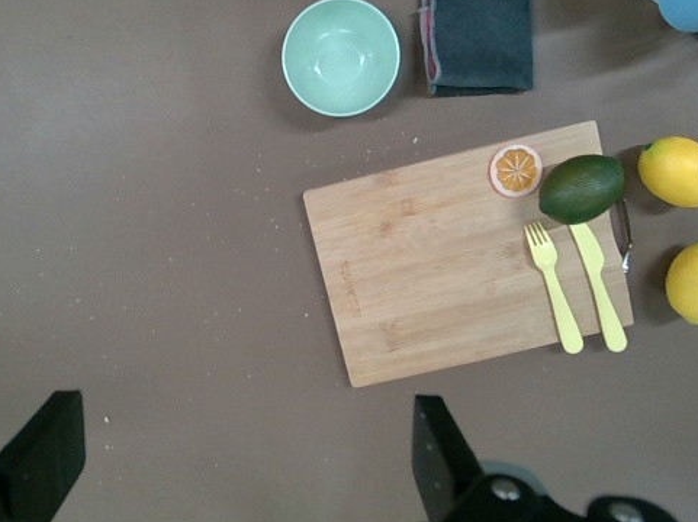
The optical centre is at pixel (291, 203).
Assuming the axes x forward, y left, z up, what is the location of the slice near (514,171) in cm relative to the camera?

(61.0, -24.3, 3.5)

